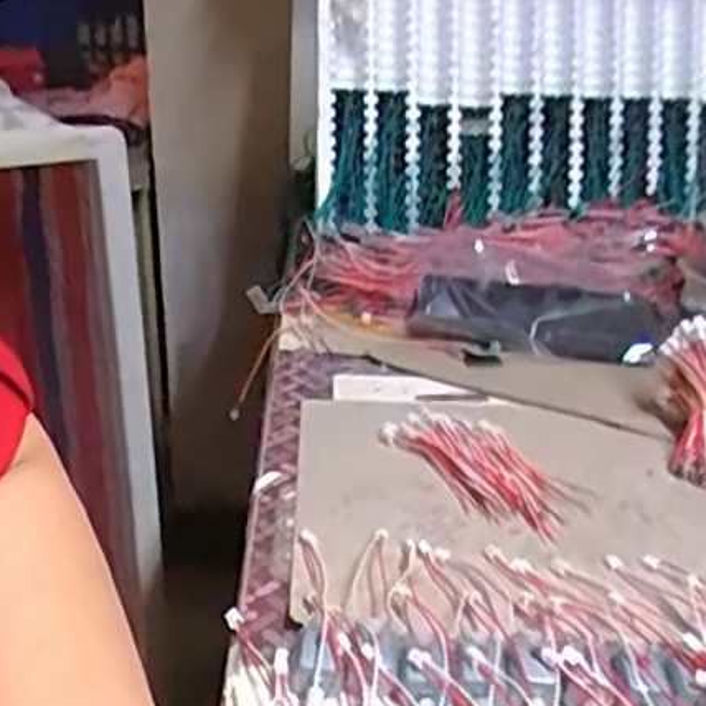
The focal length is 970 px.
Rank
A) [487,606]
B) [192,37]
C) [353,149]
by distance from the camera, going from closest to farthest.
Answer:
[487,606] < [353,149] < [192,37]

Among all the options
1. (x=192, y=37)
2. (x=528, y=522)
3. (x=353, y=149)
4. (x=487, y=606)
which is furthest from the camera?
(x=192, y=37)

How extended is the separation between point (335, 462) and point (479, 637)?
0.543 feet

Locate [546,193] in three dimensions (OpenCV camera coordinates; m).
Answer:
(0.158, -0.129, 0.793)

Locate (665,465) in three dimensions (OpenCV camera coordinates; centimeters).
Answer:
(17.0, 6.1, 52.3)

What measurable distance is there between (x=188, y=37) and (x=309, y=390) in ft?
2.659

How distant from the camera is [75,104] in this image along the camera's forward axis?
140.7 centimetres

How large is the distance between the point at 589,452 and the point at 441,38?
403 mm

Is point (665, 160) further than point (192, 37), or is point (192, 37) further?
point (192, 37)

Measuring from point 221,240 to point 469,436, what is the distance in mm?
877

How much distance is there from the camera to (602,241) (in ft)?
2.528

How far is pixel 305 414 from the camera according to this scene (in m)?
0.565

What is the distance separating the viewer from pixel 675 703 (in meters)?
0.337

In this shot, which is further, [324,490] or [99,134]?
[99,134]

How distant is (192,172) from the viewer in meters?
1.298

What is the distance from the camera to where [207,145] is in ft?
4.297

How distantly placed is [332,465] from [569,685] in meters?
0.200

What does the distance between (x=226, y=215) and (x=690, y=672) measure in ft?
3.528

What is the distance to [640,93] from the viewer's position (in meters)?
0.823

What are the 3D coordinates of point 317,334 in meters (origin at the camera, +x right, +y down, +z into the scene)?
(-0.024, -0.013, 0.664)

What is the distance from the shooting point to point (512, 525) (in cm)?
46.6

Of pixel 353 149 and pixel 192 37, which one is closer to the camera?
pixel 353 149

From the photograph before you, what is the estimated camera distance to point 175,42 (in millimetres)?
1258
